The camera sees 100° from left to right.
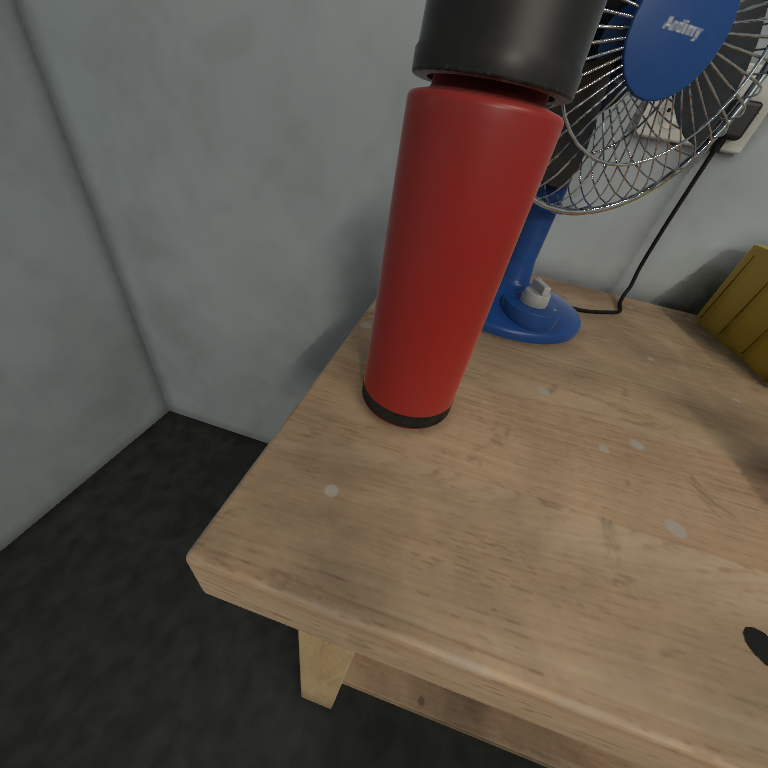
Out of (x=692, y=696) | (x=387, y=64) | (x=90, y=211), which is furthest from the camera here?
(x=90, y=211)

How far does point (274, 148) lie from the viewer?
604 millimetres

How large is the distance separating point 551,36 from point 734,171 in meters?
0.597

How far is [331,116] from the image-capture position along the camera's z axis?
55.2 centimetres

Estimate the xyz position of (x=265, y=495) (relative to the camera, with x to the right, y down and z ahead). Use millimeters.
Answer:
(-70, 66, 189)

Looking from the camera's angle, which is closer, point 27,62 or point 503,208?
point 503,208

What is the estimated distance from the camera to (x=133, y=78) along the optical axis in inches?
23.49

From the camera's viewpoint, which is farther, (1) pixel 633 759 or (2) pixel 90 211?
(2) pixel 90 211

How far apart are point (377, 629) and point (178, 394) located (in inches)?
49.06

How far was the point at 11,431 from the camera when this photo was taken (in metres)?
0.755

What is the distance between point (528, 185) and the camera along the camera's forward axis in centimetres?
15.0

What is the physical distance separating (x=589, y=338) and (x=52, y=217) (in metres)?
1.100

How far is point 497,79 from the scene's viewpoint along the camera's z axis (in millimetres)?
124

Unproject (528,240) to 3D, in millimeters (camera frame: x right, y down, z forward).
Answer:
(179, -177, 395)

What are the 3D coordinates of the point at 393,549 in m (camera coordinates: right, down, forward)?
(0.005, 0.091, 0.177)

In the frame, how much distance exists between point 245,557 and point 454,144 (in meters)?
0.217

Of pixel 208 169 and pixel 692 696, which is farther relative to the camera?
pixel 208 169

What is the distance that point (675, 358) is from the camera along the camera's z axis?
1.384ft

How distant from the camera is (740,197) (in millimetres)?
478

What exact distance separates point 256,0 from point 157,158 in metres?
0.354

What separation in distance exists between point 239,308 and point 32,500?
0.746 meters

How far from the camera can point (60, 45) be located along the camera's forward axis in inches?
23.48

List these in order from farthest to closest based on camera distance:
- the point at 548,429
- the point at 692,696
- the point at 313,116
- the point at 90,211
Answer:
the point at 90,211, the point at 313,116, the point at 548,429, the point at 692,696
